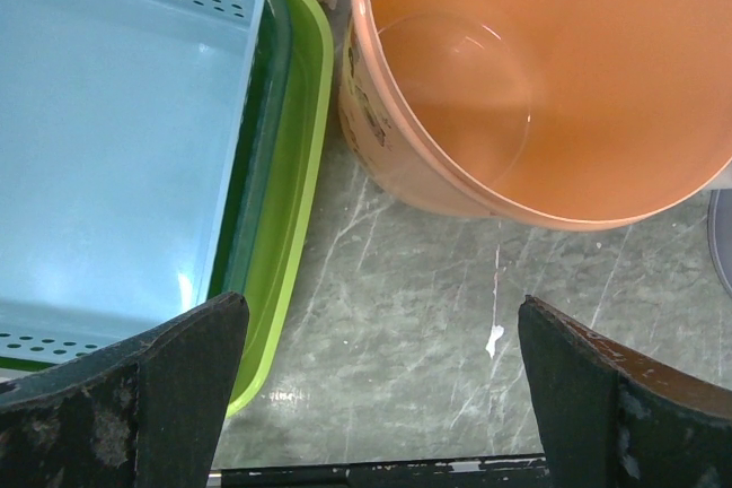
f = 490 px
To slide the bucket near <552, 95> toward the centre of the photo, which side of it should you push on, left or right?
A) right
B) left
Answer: A
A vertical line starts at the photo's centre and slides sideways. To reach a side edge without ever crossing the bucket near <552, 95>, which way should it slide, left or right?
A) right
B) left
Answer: B
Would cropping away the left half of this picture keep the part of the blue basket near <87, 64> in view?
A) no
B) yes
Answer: A
